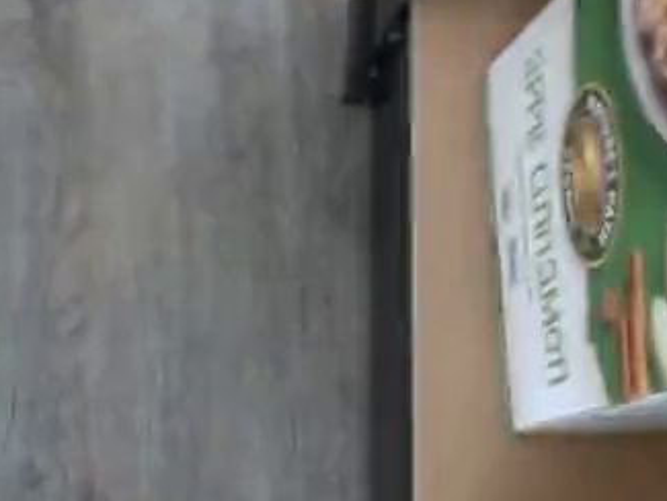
Input: How far away does the spot at pixel (50, 181) sit from the point where this was shot? Reply in plain English.
Output: The spot at pixel (50, 181) lies at roughly 485mm from the camera.
Input: Tell me the depth offset from the spot at pixel (581, 150) to the shelf board @ (466, 495). Reply in plain English.
Output: In this image, the shelf board @ (466, 495) is behind the spot at pixel (581, 150) by roughly 53mm.
Input: Using depth, how far is the shelf board @ (466, 495) from the spot at pixel (438, 56)? Reply in plain English.
Output: The distance separating the shelf board @ (466, 495) and the spot at pixel (438, 56) is roughly 151mm.
Input: Depth estimate for the spot at pixel (284, 382), please. Reply in plain English.
Output: The camera sees the spot at pixel (284, 382) at a depth of 482mm.
Input: Roughly how far is the spot at pixel (152, 493) from the spot at pixel (581, 150) in the actual scene? Reply in plain English.
Output: The actual distance between the spot at pixel (152, 493) and the spot at pixel (581, 150) is close to 212mm.
